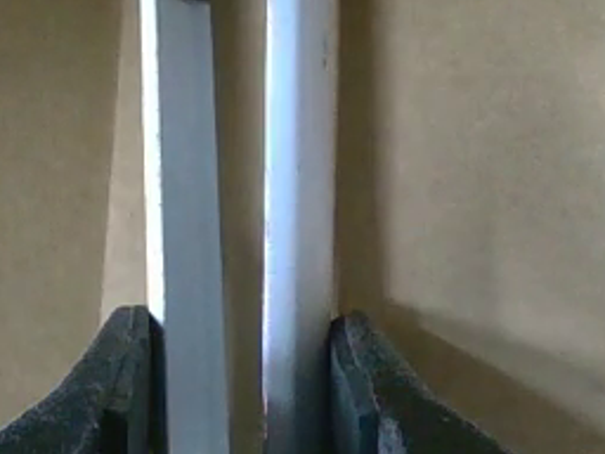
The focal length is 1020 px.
In camera coordinates, the spot at pixel column 225, row 292 has a depth of 0.147 m.
In camera coordinates, the spot at pixel column 592, row 43 has a depth of 0.147 m.
In camera coordinates, the spot at pixel column 497, row 22 has a depth of 0.149 m.
In camera coordinates, the spot at pixel column 105, row 440 has a depth of 0.096 m.
In camera coordinates, the spot at pixel column 376, row 235 has a depth of 0.153 m.
